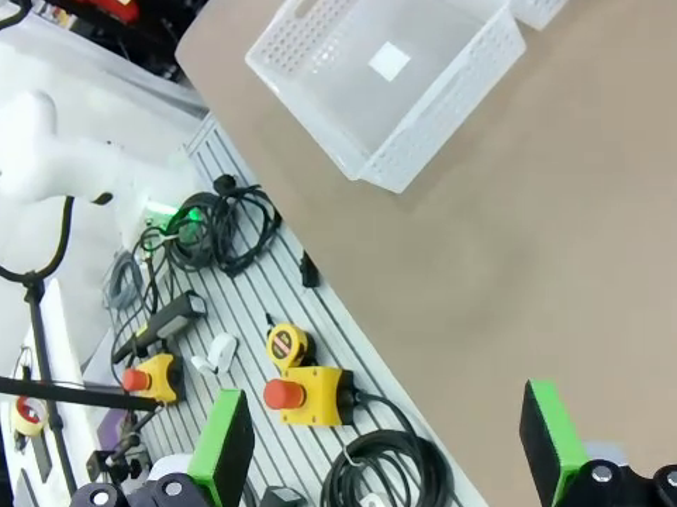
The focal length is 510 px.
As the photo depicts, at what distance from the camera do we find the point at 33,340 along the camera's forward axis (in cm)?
118.2

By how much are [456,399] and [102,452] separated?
2.417 feet

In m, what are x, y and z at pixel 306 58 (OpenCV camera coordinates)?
(-0.045, -0.255, 0.639)

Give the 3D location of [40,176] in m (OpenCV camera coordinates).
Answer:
(-0.478, -0.120, 0.717)

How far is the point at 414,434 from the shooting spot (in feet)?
1.841

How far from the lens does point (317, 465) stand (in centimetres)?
64.9

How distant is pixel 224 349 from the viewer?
0.783 m

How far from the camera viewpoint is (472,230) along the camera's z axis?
0.439m

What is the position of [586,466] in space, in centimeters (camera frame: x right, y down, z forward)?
(5.1, 4.5, 9.2)

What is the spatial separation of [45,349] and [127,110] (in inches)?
40.70

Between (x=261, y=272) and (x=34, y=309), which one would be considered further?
(x=34, y=309)

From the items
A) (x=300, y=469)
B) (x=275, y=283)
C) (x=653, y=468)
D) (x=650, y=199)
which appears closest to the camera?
(x=653, y=468)

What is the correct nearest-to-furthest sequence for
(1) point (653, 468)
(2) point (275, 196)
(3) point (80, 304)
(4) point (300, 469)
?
(1) point (653, 468) → (2) point (275, 196) → (4) point (300, 469) → (3) point (80, 304)

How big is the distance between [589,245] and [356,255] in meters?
0.232

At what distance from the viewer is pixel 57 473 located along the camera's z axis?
0.937 metres

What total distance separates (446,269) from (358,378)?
0.852ft

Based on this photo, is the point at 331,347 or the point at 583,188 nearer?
the point at 583,188

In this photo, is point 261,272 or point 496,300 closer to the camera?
point 496,300

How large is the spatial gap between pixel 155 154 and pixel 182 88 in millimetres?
419

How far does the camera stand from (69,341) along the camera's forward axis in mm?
1048

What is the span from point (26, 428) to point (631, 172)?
48.55 inches

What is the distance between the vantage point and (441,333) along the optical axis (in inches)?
17.17

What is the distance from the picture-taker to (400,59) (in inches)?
21.33
